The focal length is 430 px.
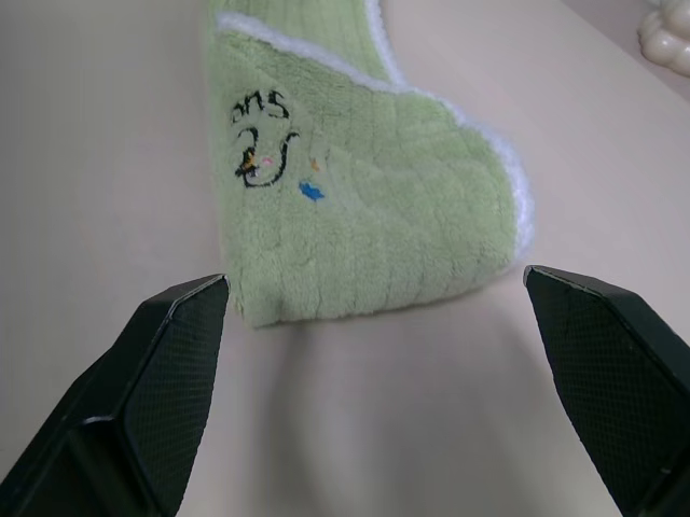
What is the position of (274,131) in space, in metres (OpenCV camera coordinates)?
(-0.024, -0.046, 0.155)

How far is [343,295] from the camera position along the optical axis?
0.447ft

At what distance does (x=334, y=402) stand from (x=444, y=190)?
0.277 ft

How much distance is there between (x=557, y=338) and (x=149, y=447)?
0.262 feet

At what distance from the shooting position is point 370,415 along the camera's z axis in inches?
5.23

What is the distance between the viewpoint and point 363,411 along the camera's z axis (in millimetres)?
133

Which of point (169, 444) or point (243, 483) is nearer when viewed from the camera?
point (169, 444)

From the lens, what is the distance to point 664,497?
2.43 inches

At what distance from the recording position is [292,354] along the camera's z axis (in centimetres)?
13.8

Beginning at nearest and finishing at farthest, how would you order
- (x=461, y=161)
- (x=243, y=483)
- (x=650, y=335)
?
(x=650, y=335)
(x=243, y=483)
(x=461, y=161)

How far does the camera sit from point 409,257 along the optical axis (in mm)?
139

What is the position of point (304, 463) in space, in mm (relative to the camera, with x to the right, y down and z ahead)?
(-10, 59, 122)

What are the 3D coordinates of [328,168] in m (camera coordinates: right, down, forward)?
(-0.004, -0.033, 0.155)

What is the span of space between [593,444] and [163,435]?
75 mm

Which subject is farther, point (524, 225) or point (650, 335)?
point (524, 225)

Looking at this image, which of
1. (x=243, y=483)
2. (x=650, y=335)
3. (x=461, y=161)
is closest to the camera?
(x=650, y=335)

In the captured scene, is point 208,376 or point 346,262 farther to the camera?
point 346,262

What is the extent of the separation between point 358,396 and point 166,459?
77mm

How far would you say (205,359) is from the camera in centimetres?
8.6

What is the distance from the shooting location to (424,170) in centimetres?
16.3

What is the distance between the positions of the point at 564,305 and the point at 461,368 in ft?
0.206

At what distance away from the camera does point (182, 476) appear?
0.240 feet

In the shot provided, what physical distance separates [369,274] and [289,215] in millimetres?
31
